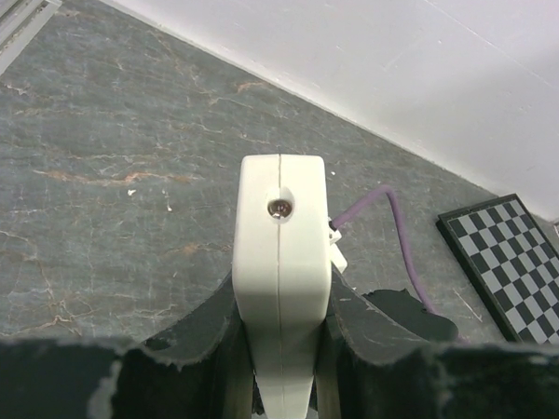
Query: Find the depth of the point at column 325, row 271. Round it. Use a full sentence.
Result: Seen from the camera, the point at column 325, row 271 lies at a depth of 8 centimetres.
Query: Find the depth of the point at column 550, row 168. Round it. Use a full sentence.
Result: Seen from the camera, the point at column 550, row 168 lies at a depth of 85 centimetres.
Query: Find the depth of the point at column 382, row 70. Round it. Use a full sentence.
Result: Seen from the camera, the point at column 382, row 70 lies at a depth of 71 centimetres.
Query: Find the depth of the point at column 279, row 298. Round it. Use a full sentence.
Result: Seen from the camera, the point at column 279, row 298 lies at a depth of 9 centimetres.
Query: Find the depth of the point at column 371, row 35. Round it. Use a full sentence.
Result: Seen from the camera, the point at column 371, row 35 lies at a depth of 66 centimetres.
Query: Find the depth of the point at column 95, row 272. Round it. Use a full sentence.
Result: Seen from the camera, the point at column 95, row 272 lies at a depth of 41 centimetres.
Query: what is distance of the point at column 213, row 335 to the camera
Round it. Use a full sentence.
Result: The point at column 213, row 335 lies at roughly 8 centimetres from the camera.
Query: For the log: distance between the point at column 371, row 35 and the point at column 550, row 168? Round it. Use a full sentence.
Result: In the real scene, the point at column 371, row 35 and the point at column 550, row 168 are separated by 51 centimetres, point to point.
